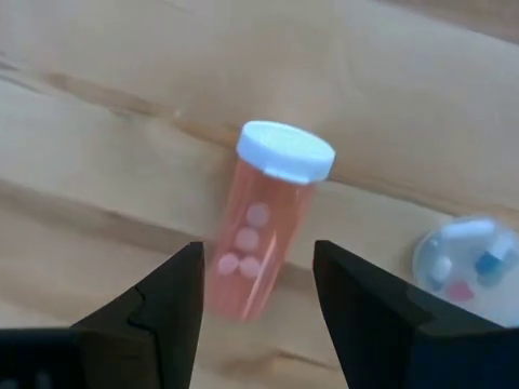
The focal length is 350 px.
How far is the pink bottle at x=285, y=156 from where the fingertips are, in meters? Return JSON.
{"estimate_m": 0.035}
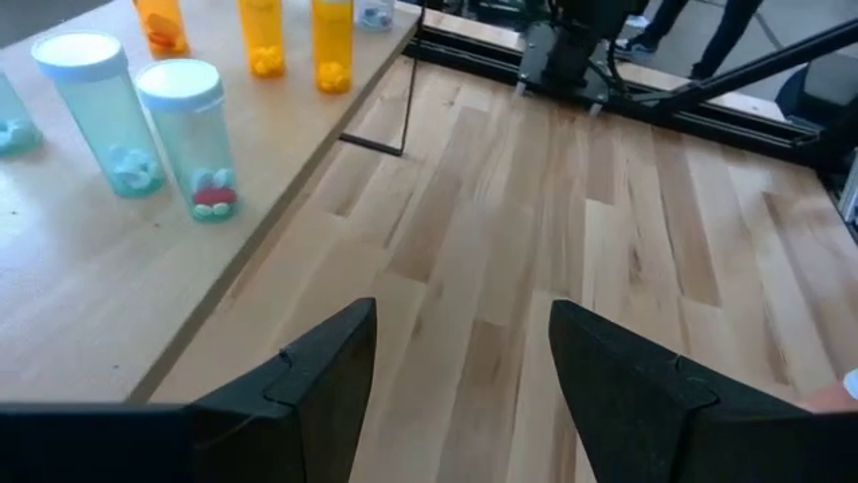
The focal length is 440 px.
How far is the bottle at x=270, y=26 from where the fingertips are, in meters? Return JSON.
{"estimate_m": 0.226}
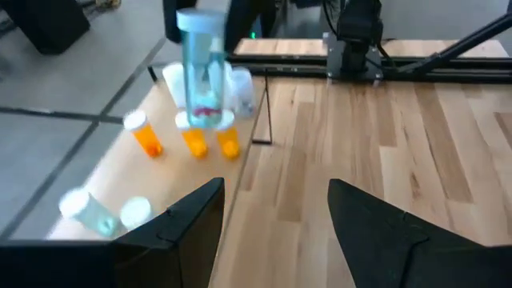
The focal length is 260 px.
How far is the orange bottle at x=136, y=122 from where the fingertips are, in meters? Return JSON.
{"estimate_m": 0.247}
